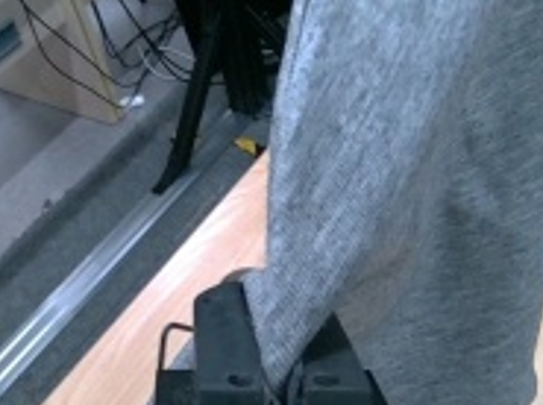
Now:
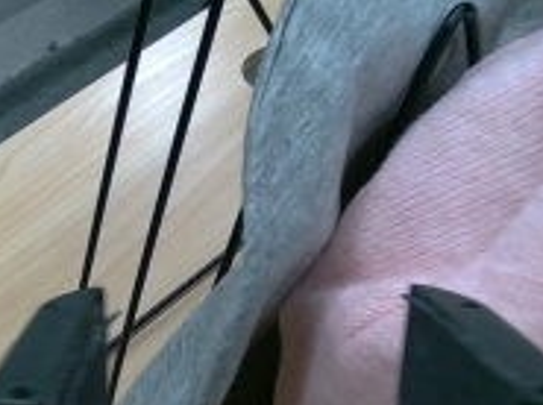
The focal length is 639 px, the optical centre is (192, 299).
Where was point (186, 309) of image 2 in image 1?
out of view
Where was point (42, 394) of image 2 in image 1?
on the gripper
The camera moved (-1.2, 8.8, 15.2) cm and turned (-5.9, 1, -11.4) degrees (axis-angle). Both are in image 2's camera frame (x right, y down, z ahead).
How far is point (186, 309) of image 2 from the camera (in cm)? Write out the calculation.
Same point in image 1: out of view, so can't triangulate
Estimated depth ≈ 30.7 cm
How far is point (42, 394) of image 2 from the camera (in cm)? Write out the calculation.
Same point in image 1: it moves with the camera, so can't triangulate
Estimated depth ≈ 7.2 cm
